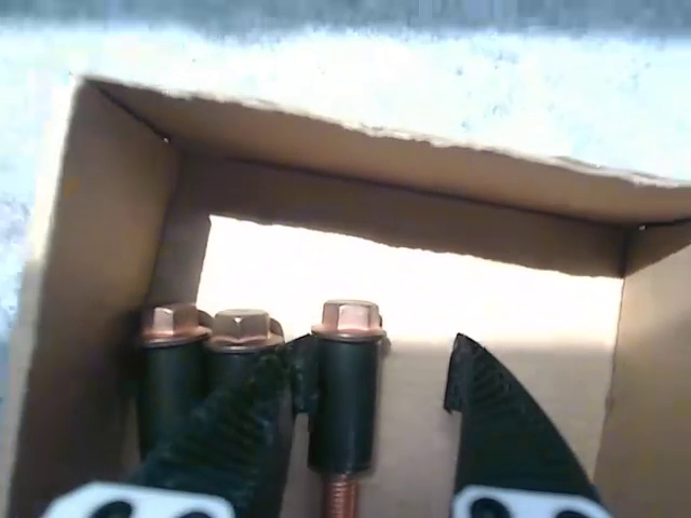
- Find the distance between the cardboard box at (120, 216) and the camera. Measure in centimetres. Number only.
= 11.2
- Find the distance between the spot at (222, 307) and the camera. Measure in centimetres. Number only.
= 14.5
- Find the distance between the spot at (38, 46) and the camera. Measure in centimetres. Number only.
= 14.4
